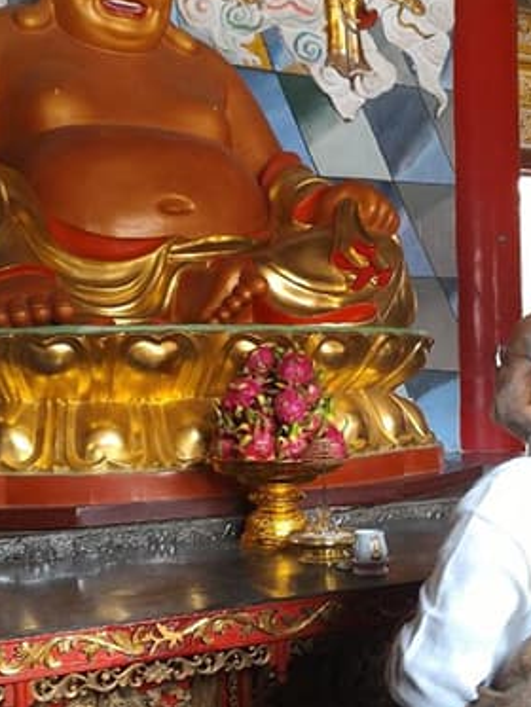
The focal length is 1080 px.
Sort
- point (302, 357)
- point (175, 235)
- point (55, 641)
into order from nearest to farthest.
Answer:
point (55, 641) → point (302, 357) → point (175, 235)

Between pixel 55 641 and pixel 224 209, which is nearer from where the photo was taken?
pixel 55 641

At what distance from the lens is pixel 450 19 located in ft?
13.8

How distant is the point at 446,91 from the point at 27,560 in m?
2.68

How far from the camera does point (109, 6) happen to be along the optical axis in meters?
3.33

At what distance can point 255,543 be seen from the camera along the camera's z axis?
239 centimetres

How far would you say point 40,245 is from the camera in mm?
2813

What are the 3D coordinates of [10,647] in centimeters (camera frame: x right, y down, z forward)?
(-36, 42, 154)

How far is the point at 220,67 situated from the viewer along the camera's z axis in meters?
3.55

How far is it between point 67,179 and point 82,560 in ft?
3.80

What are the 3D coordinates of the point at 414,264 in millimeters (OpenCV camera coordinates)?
(577, -345, 4160)

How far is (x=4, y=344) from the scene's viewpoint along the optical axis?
8.43 feet

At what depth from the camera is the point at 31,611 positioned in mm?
1766

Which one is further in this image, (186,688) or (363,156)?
(363,156)

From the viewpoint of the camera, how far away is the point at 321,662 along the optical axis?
183cm

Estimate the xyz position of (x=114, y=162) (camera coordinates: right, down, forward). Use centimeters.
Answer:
(-42, -54, 305)

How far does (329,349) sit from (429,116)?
66.4 inches

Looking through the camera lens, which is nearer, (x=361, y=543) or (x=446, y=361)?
(x=361, y=543)

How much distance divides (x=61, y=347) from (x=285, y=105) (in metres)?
1.78

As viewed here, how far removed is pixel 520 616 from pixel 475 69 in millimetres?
3271

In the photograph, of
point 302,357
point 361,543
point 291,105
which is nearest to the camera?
point 361,543

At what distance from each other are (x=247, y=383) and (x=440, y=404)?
1.83 meters

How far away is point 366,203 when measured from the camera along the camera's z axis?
9.92ft
